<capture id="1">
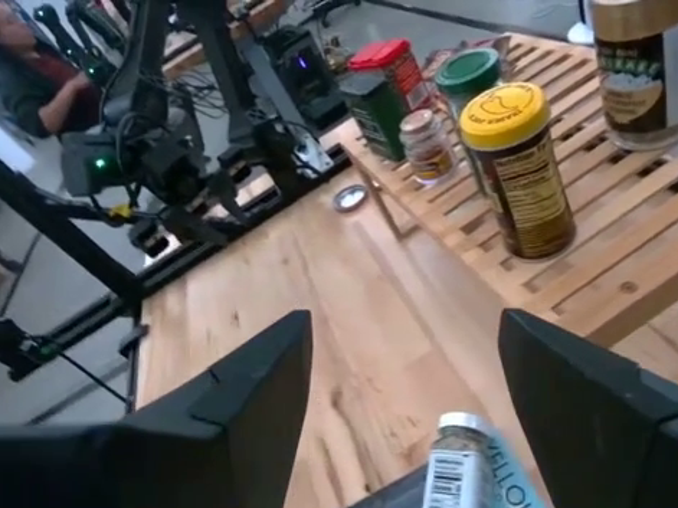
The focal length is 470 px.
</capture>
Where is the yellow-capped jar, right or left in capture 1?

Right.

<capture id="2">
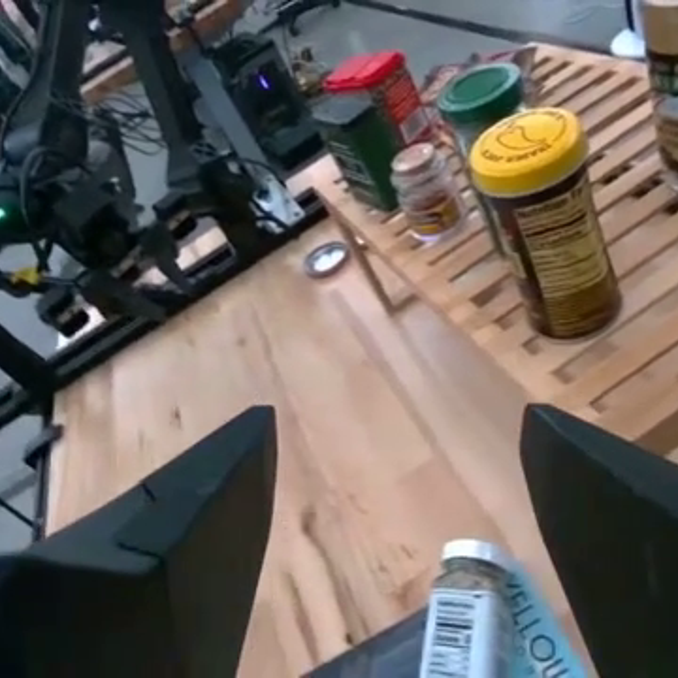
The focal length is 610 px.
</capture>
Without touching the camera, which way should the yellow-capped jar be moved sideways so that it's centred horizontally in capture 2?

Left.

